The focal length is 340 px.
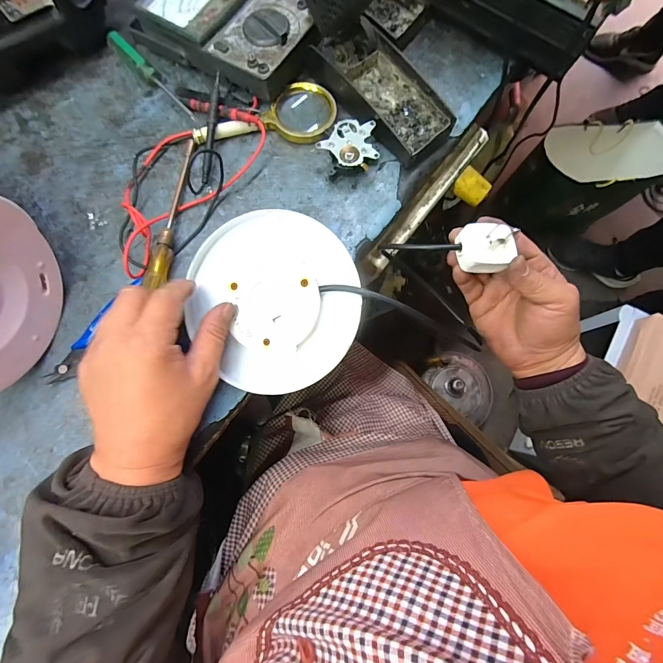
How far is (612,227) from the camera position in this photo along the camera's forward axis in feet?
4.045

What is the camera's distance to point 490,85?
38.4 cm

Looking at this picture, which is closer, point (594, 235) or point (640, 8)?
point (594, 235)

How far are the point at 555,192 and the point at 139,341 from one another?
4.030 ft

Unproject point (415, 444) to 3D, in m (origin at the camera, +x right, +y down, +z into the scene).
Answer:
(0.096, 0.130, 0.396)

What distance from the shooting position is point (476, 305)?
36.3 centimetres

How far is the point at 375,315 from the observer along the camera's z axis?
1127 mm

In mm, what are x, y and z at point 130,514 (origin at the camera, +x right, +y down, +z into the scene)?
(-132, 121, 227)

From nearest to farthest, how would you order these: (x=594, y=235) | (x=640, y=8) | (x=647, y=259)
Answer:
(x=647, y=259) < (x=594, y=235) < (x=640, y=8)

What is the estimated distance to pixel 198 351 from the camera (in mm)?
269

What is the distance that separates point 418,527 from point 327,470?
14.4cm

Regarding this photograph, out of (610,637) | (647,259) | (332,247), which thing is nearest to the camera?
(610,637)

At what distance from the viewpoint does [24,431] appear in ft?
1.037

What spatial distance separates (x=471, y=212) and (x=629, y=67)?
101.3 cm

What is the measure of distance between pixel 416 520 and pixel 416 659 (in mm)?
87

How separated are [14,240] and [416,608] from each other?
1.263ft

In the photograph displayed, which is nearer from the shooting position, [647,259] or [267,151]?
[267,151]

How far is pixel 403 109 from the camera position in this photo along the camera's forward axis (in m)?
0.373

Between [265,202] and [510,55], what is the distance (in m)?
0.318

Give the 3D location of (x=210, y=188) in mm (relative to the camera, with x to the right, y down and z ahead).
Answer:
(-127, -150, 362)

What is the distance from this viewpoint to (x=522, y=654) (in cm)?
14.4

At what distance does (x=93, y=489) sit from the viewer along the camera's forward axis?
0.769 feet

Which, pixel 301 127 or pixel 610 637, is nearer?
pixel 610 637
